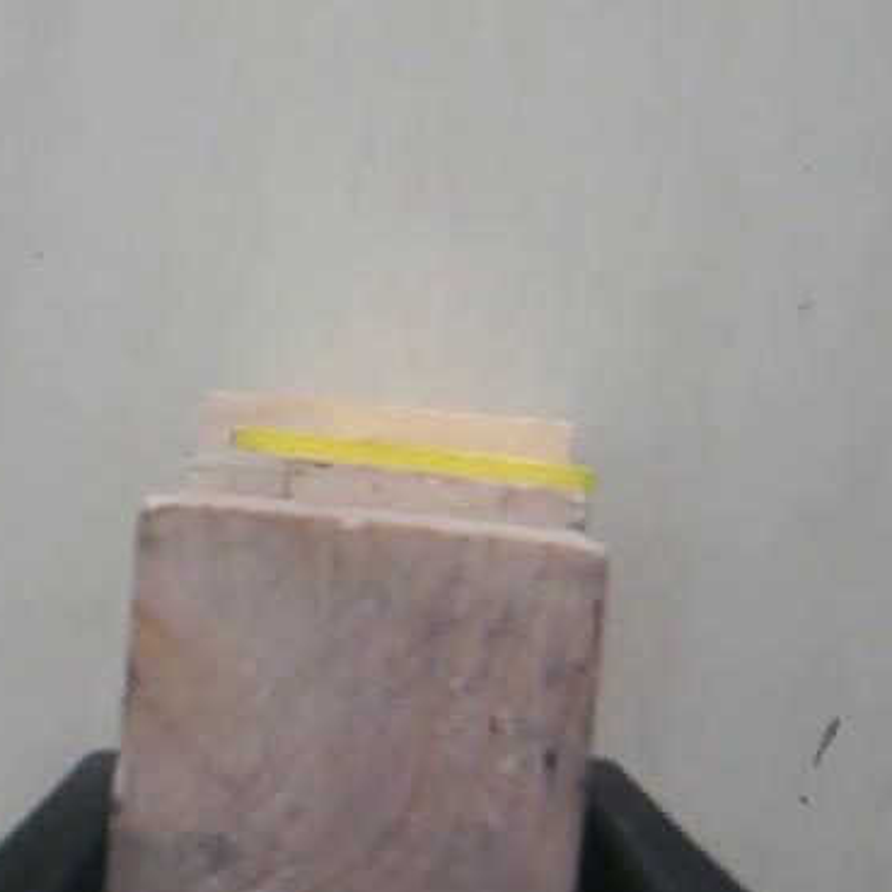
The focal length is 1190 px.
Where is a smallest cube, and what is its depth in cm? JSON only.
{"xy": [366, 646], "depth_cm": 9.8}
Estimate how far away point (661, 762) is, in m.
0.323
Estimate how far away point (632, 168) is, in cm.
32.8
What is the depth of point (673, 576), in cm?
32.4
